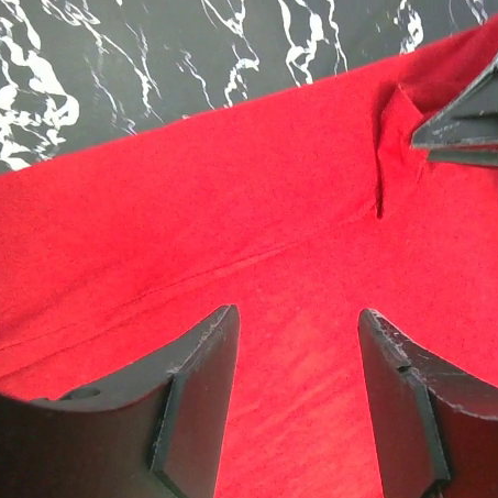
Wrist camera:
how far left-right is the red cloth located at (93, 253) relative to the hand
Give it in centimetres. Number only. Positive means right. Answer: -14
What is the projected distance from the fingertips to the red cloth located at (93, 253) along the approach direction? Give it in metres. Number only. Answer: 0.11
